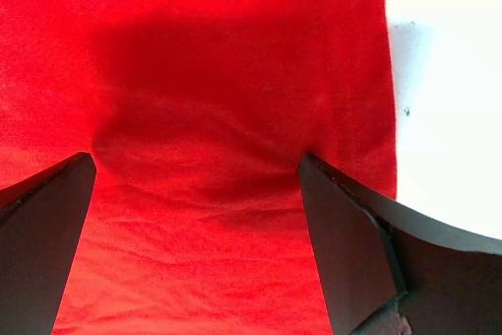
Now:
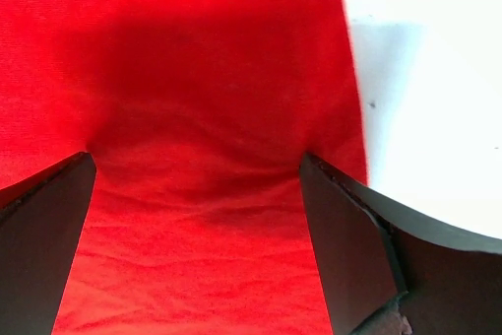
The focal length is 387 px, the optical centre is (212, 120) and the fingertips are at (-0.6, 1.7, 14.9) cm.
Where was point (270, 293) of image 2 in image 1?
[289, 296]
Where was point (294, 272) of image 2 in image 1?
[314, 276]
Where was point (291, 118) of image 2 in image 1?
[324, 122]
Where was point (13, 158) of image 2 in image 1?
[43, 150]
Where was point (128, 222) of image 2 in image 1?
[152, 218]
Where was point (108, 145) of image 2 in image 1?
[137, 141]
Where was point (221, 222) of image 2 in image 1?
[245, 222]
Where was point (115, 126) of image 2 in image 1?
[144, 122]
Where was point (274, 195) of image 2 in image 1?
[299, 198]
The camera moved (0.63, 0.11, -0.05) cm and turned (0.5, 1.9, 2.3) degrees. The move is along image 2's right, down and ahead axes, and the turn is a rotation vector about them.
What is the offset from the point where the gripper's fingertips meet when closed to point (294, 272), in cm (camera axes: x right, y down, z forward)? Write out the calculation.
Match in image 1: (314, 276)
Lens distortion: small
Without the rotation = (314, 276) rotated by (-0.5, -1.9, -2.3) degrees = (307, 275)
Parallax in x = 307 - 294 = 13 px
Pixels from centre = 307 - 212 = 95 px
Depth = (focal length × move right - pixels from centre × move ahead) / parallax = (387 × 0.63 - 95 × (-0.05)) / 13 = (243.81 - (-4.75)) / 13 = 248.56 / 13 = 19.1 cm
Right of the camera = (x - centre x) × depth / focal length = (294 - 212) × 19.1 / 387 = 4.0 cm
Down from the camera = (y - centre y) × depth / focal length = (272 - 120) × 19.1 / 387 = 7.5 cm
From the fingertips = (right, down, depth) - fingertips = (4.0, 7.5, 19.1) - (-0.6, 1.7, 14.9) = (4.6, 5.8, 4.2) cm
If I closed now, would that point be between the fingertips? no
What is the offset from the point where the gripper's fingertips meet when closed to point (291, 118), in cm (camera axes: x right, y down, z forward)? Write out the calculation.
Match in image 1: (324, 122)
Lens distortion: small
Without the rotation = (324, 122) rotated by (-0.5, -1.9, -2.3) degrees = (310, 121)
Parallax in x = 310 - 291 = 19 px
Pixels from centre = 310 - 212 = 98 px
Depth = (focal length × move right - pixels from centre × move ahead) / parallax = (387 × 0.63 - 98 × (-0.05)) / 19 = (243.81 - (-4.9)) / 19 = 248.71 / 19 = 13.1 cm
Right of the camera = (x - centre x) × depth / focal length = (291 - 212) × 13.1 / 387 = 2.7 cm
Down from the camera = (y - centre y) × depth / focal length = (118 - 120) × 13.1 / 387 = -0.1 cm
From the fingertips = (right, down, depth) - fingertips = (2.7, -0.1, 13.1) - (-0.6, 1.7, 14.9) = (3.3, -1.8, -1.8) cm
If I closed now, would that point be between the fingertips? no
